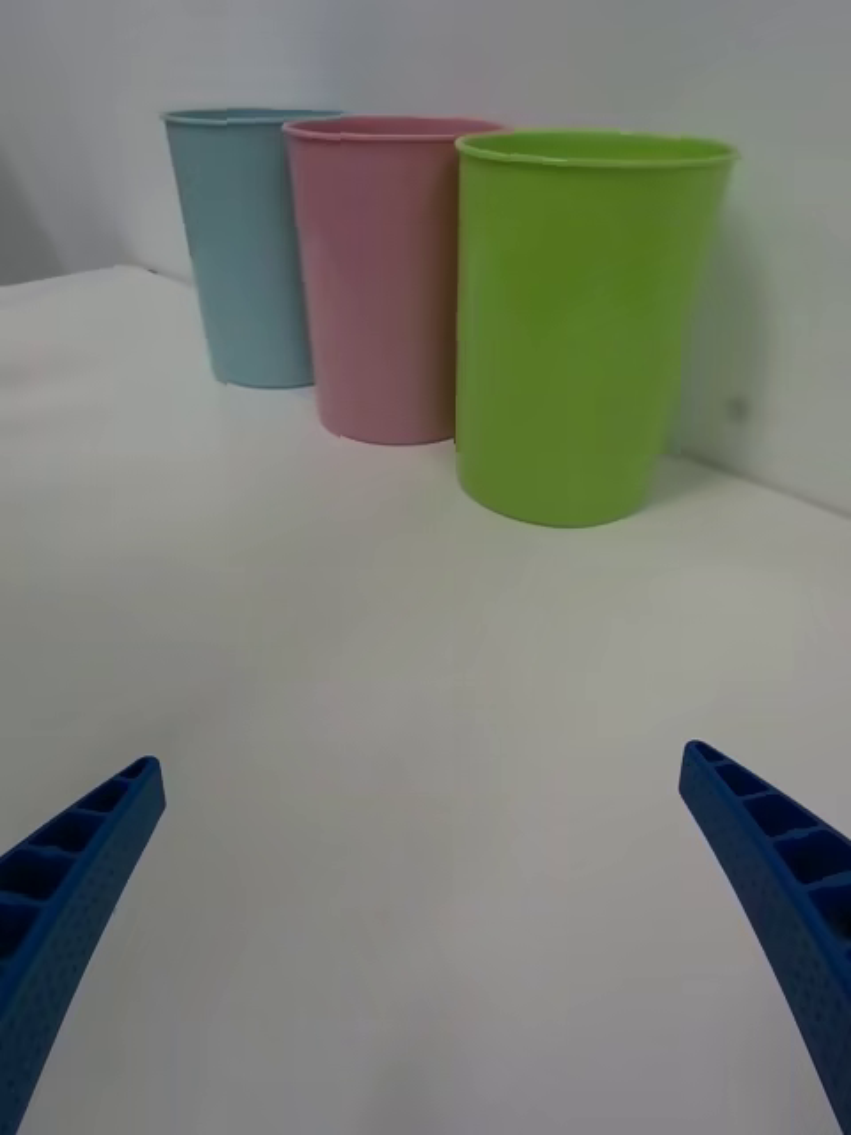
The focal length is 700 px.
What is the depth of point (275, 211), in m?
0.567
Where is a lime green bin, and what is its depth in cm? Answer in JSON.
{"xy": [575, 286], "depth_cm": 38.0}
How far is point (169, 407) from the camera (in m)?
0.631
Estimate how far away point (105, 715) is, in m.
0.339
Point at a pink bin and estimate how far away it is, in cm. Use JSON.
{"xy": [376, 222], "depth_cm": 46.4}
